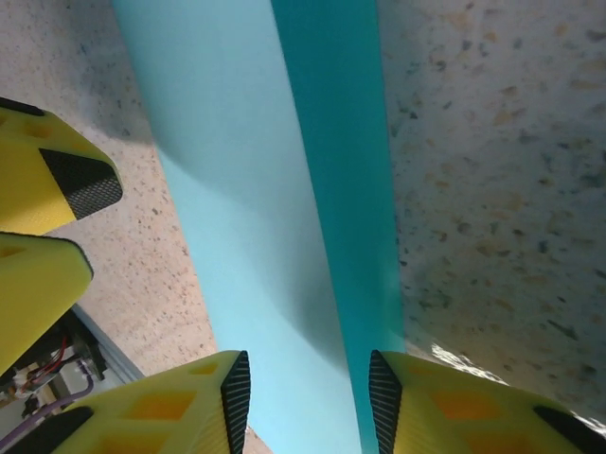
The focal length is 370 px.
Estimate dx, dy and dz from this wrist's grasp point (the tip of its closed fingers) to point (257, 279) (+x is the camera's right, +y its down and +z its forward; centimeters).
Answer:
(-1.6, -1.9, 2.3)

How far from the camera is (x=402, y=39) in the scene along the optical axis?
0.07m

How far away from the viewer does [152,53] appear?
11.4 cm

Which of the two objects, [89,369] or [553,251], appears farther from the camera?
[89,369]

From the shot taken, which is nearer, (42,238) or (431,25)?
(431,25)

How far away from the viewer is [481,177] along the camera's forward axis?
7.0 cm

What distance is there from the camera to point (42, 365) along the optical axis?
445mm

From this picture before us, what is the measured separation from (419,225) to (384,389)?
0.04 m

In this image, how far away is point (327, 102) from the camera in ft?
0.24

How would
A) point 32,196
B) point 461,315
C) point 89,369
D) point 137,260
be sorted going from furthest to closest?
point 89,369 > point 137,260 > point 32,196 > point 461,315

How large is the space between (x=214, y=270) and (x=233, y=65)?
0.259 feet

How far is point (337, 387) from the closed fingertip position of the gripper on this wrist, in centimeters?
1.6

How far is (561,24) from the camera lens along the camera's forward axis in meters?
0.05

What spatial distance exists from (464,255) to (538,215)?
0.02 m

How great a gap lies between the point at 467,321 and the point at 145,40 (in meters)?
0.12

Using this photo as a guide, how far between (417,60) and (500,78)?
0.051ft

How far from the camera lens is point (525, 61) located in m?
0.06

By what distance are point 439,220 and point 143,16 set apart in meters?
0.10

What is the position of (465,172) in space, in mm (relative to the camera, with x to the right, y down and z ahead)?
(31, -11, 72)

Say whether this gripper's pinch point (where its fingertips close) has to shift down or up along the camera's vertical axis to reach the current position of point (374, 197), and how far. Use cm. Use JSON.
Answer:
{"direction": "up", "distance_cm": 4.2}

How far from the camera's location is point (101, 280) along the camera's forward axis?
286mm

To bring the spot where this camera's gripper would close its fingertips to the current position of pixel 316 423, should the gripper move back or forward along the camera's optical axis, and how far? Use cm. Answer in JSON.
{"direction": "forward", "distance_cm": 3.0}

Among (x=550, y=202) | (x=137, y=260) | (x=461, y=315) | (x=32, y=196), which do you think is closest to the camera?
(x=550, y=202)

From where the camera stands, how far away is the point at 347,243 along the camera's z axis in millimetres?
85

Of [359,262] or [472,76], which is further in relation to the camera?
[359,262]

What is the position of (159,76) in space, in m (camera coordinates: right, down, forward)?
(-0.046, -0.049, 0.116)

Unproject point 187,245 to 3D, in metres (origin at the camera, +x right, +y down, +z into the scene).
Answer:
(-0.052, 0.006, 0.165)
